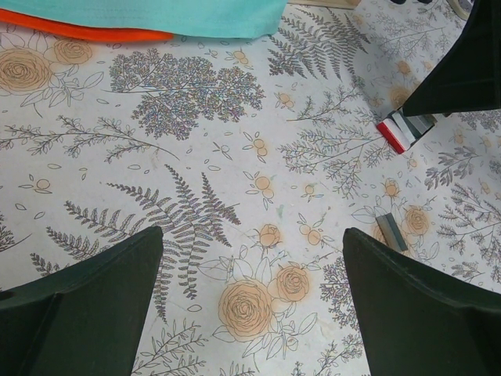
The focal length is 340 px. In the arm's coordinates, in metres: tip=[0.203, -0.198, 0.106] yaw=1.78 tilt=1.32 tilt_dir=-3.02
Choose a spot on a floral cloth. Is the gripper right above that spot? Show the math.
Floral cloth: at (207, 139)
Where the gripper would land: (208, 274)
Gap right in the image ≈ -0.010 m
Gap up in the image ≈ 0.108 m
Image right, in the arm's axes = (cos(yaw), sin(yaw)) = (cos(1.78), sin(1.78)) = (-0.208, 0.978)
Image up, in the arm's axes = (-sin(yaw), cos(yaw)) = (-0.978, -0.208)
Move = gap right · image right + gap up · image up = -0.010 · (-0.208, 0.978) + 0.108 · (-0.978, -0.208) = (-0.104, -0.032) m
Goal = tip + move = (0.203, -0.198) + (-0.104, -0.032) = (0.099, -0.230) m
Distance to move = √((-0.104)² + (-0.032)²) = 0.109 m
Lined up (within 0.02 m)? 0.109 ≥ 0.02, so no
